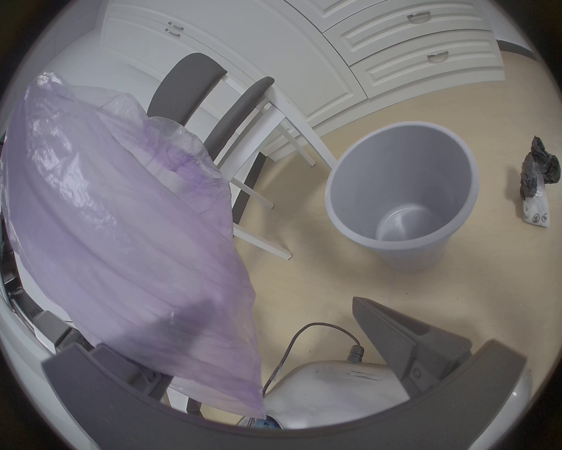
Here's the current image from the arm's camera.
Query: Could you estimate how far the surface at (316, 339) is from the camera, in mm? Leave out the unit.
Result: 361
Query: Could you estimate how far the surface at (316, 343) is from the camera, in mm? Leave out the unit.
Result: 355
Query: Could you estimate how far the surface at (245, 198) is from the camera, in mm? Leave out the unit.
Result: 1202
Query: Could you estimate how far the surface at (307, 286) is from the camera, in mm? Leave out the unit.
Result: 472
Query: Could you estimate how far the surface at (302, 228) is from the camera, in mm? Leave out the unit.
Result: 614
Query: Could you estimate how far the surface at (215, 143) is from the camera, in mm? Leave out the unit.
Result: 271
